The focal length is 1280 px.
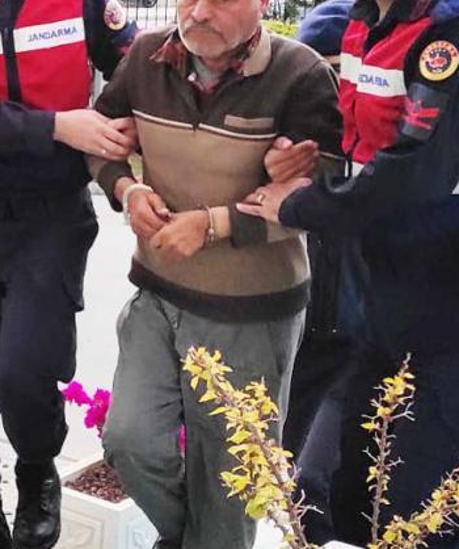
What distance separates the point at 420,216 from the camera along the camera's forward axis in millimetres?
2523

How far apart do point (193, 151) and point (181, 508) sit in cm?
80

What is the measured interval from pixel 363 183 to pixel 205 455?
28.6 inches

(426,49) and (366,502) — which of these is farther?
(366,502)

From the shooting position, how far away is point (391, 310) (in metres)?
2.62

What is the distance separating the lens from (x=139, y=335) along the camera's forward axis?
2.83 metres

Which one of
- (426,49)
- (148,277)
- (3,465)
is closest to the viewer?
(426,49)

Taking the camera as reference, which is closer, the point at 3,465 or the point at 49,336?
the point at 49,336

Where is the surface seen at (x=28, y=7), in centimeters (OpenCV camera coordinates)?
(-48, -64, 302)

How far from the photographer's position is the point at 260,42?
272 centimetres

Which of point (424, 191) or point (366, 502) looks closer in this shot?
point (424, 191)

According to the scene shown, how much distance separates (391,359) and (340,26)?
3.00ft

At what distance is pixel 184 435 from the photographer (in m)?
2.97

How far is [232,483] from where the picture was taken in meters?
2.22

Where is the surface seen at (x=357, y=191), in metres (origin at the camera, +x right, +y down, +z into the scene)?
(0.25, -0.16, 2.45)

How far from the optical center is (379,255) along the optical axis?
2624 mm

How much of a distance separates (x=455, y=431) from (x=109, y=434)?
0.75 meters

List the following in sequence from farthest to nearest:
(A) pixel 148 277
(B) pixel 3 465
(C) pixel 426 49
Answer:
(B) pixel 3 465
(A) pixel 148 277
(C) pixel 426 49

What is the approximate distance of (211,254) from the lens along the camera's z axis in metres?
2.75

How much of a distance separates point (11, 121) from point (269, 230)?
668 millimetres

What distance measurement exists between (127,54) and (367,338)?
845 millimetres

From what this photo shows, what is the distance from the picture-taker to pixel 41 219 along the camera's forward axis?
307 centimetres

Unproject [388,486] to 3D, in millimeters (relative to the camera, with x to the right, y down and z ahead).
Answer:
(330, 439, 2660)
